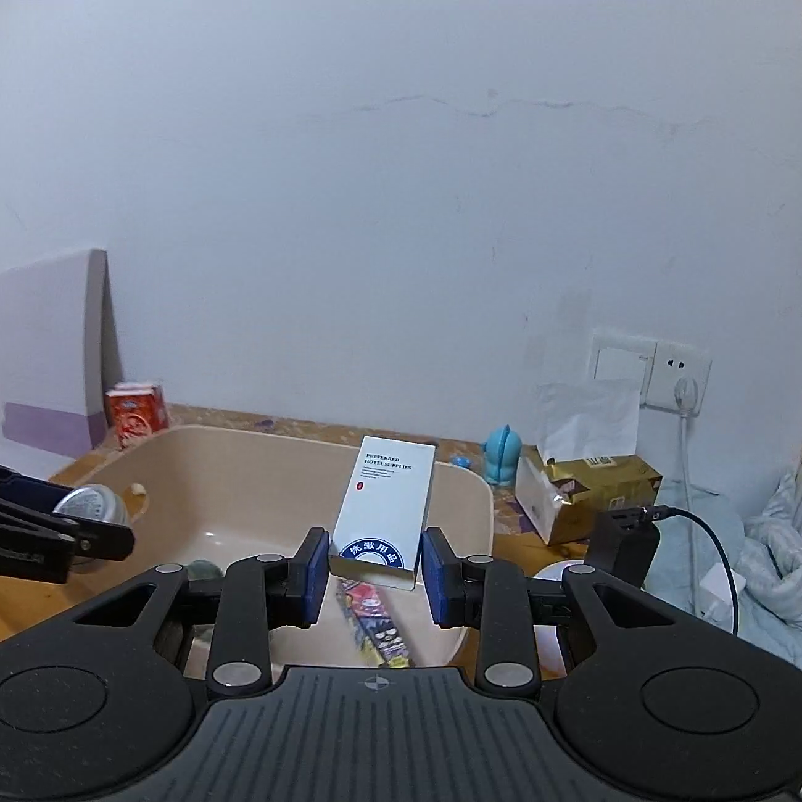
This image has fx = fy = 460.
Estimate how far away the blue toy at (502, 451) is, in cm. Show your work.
Physical size ≈ 6.9 cm
Edge pixels: (502, 425), (502, 485)
Size in pixels = 485 − 425 = 60 px
Depth = focal length × physical size ÷ size in pixels = 460 × 6.9 ÷ 60 = 52.9 cm
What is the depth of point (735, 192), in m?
0.38
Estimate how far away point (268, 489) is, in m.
0.40
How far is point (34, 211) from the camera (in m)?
0.68
